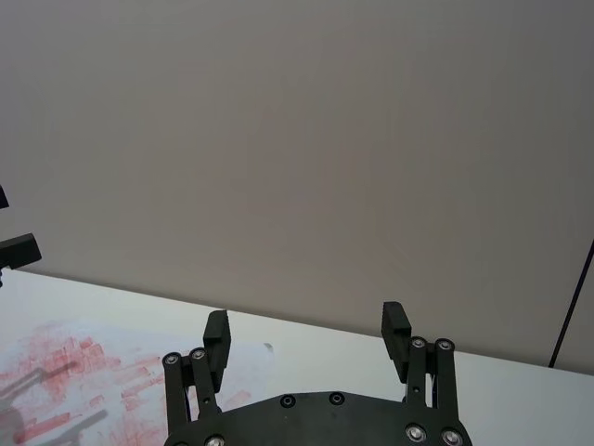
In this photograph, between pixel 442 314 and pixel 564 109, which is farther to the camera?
pixel 442 314

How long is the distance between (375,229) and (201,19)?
10.23 inches

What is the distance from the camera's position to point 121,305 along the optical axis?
18.16 inches

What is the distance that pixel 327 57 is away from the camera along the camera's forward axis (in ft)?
1.051

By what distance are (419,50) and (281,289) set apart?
28.8 cm

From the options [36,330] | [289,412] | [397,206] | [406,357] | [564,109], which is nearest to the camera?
[289,412]

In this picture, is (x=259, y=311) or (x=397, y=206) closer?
(x=397, y=206)

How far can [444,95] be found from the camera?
307 mm

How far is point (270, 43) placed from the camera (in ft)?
1.076

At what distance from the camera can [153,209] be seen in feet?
1.456

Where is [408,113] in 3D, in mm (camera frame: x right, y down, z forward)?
(99, -96, 321)

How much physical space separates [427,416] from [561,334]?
358 millimetres

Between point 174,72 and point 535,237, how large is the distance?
0.382 meters

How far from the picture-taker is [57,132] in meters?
0.436

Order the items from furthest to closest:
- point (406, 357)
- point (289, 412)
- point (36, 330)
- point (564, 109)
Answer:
point (36, 330), point (564, 109), point (406, 357), point (289, 412)

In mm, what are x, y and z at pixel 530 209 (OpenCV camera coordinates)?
(210, -12, 325)

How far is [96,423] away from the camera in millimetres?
324

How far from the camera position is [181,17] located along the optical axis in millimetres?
340

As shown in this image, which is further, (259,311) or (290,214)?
(259,311)

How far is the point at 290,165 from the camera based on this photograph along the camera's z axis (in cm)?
37.2

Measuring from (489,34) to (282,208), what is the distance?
23.9cm

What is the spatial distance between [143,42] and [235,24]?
0.101 metres

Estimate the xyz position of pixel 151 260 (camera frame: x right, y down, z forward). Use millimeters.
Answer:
(-189, 49, 477)
